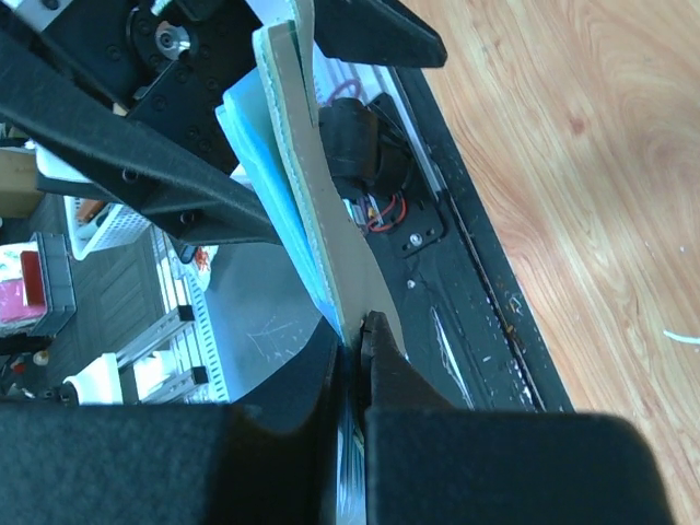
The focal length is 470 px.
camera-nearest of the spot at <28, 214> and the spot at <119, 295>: The spot at <119, 295>
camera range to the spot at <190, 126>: 20.4 cm
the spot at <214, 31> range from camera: 20.3 cm
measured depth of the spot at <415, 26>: 18.0 cm
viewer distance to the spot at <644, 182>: 38.7 cm
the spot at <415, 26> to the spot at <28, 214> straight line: 446.7 cm
